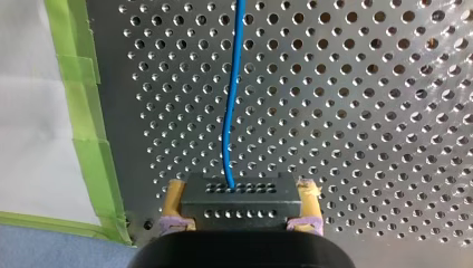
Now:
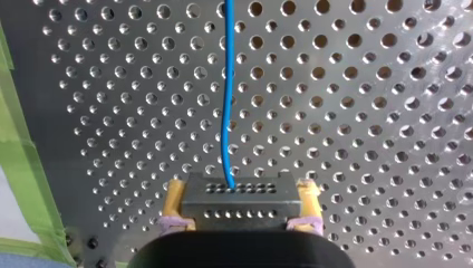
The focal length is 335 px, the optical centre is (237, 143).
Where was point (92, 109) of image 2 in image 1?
[160, 116]
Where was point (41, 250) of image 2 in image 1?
[100, 231]
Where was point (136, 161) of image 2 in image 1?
[192, 157]
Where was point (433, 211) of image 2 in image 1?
[432, 202]
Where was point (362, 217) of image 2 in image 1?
[374, 206]
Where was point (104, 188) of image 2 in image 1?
[163, 179]
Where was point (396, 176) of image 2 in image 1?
[402, 173]
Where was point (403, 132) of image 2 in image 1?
[409, 138]
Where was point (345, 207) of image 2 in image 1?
[360, 197]
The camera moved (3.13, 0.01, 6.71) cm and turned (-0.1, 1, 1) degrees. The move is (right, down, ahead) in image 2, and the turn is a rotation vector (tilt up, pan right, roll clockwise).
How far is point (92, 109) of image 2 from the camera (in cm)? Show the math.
Same point in image 1: (160, 116)
Lens distortion: small
With the camera's turn undone = (160, 116) rotated by (0.1, -1, -1) degrees = (153, 117)
Disparity in x = 153 - 92 = 61 px
Pixels from centre = 153 - 237 = -84 px
Depth = (focal length * move right - pixels from centre * move ahead) / disparity = (335 * 3.13 - (-84) * 6.71) / 61 = (1048.55 - (-563.64)) / 61 = 1612.19 / 61 = 26.4 cm
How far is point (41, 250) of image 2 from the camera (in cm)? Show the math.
Same point in image 1: (100, 231)
Lens distortion: small
With the camera's turn undone = (100, 231) rotated by (0.1, -1, -1) degrees = (95, 233)
Disparity in x = 95 - 41 = 54 px
Pixels from centre = 95 - 237 = -142 px
Depth = (focal length * move right - pixels from centre * move ahead) / disparity = (335 * 3.13 - (-142) * 6.71) / 54 = (1048.55 - (-952.82)) / 54 = 2001.37 / 54 = 37.1 cm
